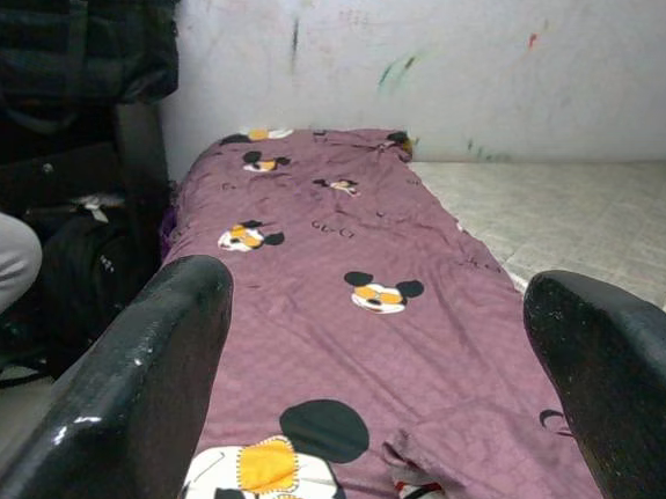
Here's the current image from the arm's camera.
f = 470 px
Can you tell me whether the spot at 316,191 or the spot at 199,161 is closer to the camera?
spot at 316,191
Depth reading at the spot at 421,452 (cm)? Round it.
40
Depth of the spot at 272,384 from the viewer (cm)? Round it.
60
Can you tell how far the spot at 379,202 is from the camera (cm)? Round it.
114
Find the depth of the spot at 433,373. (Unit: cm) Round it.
62
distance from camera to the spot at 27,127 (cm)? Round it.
101
